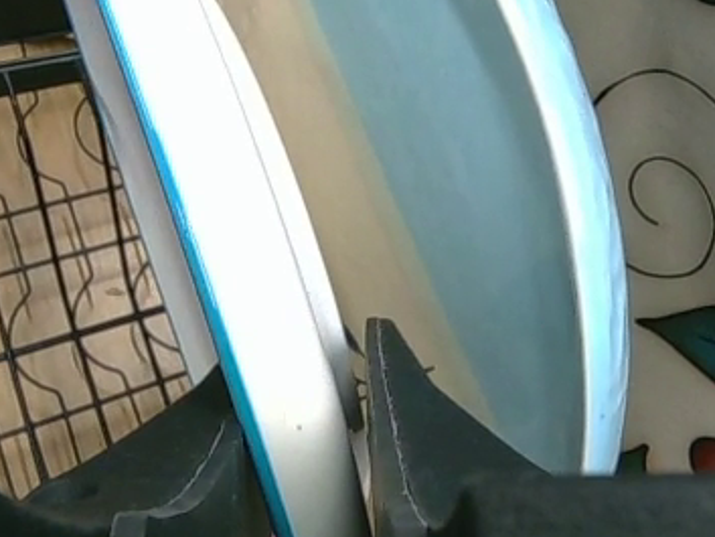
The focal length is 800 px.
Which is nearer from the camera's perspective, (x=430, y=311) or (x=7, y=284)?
(x=430, y=311)

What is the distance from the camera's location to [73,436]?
0.43 metres

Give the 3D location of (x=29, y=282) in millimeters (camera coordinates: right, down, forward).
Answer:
(-190, 8, 460)

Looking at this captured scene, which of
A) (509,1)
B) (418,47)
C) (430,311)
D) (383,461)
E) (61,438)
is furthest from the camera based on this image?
(61,438)

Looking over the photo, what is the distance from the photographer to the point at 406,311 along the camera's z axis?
17.1 centimetres

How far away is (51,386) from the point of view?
440 mm

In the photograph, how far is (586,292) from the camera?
11.1cm

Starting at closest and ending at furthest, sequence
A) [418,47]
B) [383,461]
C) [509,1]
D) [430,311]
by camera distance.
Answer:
1. [383,461]
2. [509,1]
3. [418,47]
4. [430,311]

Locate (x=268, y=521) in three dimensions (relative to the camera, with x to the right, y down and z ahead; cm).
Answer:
(-1.1, 3.2, 10.4)

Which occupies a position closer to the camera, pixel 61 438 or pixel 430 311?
pixel 430 311

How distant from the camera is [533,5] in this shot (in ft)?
0.37

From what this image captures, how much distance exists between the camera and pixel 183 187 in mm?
94

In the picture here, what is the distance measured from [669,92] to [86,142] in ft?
1.44

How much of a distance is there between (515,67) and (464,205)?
33 millimetres

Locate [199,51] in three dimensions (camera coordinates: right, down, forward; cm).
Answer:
(-2.0, -2.7, 9.9)

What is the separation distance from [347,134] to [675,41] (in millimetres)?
74

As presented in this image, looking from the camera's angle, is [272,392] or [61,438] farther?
[61,438]

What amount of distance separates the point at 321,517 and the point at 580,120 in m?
0.06

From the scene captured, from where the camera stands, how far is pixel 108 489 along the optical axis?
0.246 ft

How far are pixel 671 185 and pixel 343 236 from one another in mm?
78

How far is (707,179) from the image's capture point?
12.3cm

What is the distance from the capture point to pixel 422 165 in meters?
0.15
